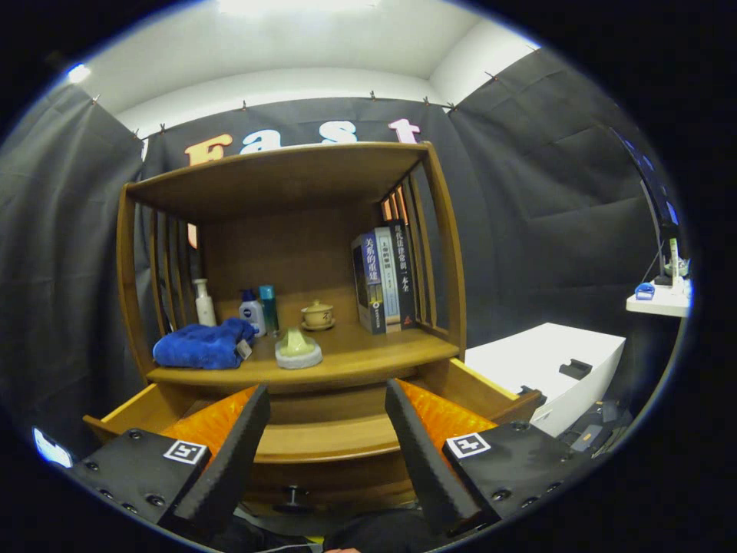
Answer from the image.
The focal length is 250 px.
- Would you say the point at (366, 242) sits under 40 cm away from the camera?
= no
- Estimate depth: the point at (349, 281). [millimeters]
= 658
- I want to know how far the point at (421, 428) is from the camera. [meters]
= 0.088
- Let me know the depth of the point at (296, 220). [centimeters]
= 63.7
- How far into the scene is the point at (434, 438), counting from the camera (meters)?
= 0.081
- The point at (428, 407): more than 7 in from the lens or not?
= no
